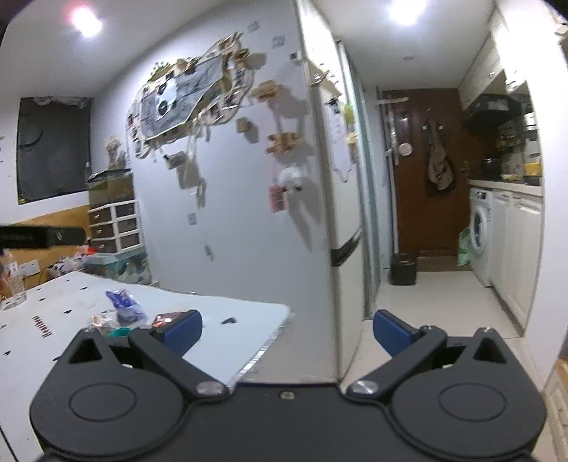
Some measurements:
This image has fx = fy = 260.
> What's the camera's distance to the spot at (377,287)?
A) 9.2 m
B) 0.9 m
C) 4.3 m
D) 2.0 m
D
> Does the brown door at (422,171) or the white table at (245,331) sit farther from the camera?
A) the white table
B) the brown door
B
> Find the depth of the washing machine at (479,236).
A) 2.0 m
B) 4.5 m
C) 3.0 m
A
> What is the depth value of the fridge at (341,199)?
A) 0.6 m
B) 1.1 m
B
